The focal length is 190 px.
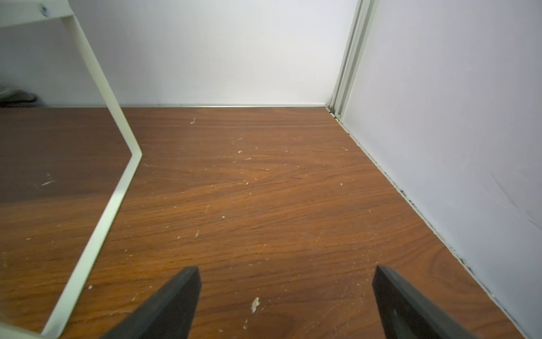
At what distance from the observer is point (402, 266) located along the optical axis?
0.205 meters

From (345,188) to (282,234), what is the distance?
12.8cm

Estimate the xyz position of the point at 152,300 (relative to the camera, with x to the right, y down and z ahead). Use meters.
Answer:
(-0.045, 0.043, 0.067)

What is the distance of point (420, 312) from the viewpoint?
0.215 feet

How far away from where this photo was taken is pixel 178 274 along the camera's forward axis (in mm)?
80

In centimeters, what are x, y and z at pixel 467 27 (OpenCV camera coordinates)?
(24.8, -17.6, 24.9)

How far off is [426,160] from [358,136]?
17.2cm

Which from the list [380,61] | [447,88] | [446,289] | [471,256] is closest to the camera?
[446,289]

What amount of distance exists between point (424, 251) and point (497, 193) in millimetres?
117

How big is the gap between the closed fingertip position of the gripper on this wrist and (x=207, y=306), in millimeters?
109

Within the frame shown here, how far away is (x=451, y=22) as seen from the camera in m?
0.267

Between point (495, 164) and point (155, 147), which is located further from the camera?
point (155, 147)

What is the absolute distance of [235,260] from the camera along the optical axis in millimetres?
191

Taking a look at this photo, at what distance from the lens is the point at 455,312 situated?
0.177 meters

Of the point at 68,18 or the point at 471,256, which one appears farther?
the point at 471,256

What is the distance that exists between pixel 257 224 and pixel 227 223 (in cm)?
3.6

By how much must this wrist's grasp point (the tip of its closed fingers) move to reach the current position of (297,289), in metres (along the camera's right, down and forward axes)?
(0.012, 0.052, 0.082)

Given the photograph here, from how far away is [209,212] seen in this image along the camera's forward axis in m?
0.231

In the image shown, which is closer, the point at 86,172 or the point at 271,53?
the point at 86,172

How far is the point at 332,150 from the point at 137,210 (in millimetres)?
314

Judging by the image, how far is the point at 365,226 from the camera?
23.9 centimetres

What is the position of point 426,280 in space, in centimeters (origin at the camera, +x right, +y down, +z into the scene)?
(15.2, 10.6, 19.5)

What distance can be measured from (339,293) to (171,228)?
7.29 inches

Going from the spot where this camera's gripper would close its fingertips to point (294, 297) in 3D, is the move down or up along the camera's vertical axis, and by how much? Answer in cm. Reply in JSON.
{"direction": "down", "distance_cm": 5.6}

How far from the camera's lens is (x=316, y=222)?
235 mm

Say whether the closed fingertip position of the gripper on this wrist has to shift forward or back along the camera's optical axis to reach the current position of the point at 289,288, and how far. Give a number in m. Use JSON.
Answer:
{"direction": "forward", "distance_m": 0.082}

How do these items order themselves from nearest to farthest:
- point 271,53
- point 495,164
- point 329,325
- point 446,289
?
point 329,325, point 446,289, point 495,164, point 271,53
